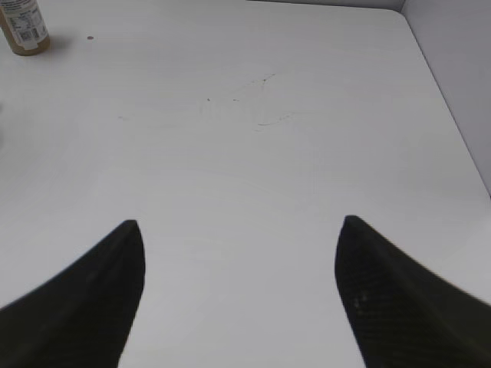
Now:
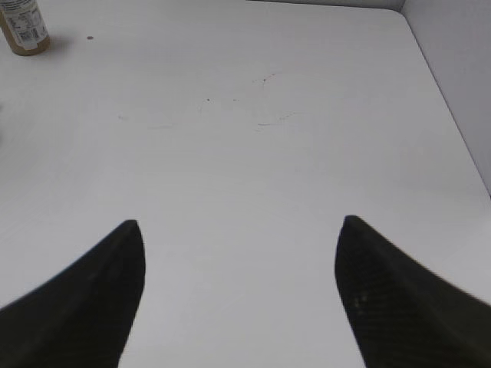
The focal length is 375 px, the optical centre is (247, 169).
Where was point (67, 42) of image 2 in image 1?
[68, 42]
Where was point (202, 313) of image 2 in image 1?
[203, 314]
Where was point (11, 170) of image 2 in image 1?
[12, 170]
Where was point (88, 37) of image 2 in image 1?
[88, 37]
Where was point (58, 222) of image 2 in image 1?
[58, 223]
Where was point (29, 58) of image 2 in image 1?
[29, 58]
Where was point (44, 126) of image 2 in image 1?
[44, 126]
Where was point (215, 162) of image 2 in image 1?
[216, 162]
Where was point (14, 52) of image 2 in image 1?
[14, 52]
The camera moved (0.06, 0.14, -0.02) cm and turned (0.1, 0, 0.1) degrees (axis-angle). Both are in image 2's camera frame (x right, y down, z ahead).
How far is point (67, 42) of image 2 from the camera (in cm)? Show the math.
In image 1: (68, 42)
Lens distortion: small
With the camera's turn undone = (68, 42) rotated by (-0.1, 0, -0.1) degrees = (68, 43)
Shift in x = 68 - 67 = 1 px, too small to triangulate
Estimated depth ~ 53.0 cm
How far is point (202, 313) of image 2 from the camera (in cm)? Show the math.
In image 1: (203, 314)
Lens distortion: small
With the camera's turn undone = (203, 314) rotated by (-0.1, 0, -0.1) degrees = (203, 315)
Shift in y = 315 - 313 = 2 px, too small to triangulate
Estimated depth ~ 31.0 cm
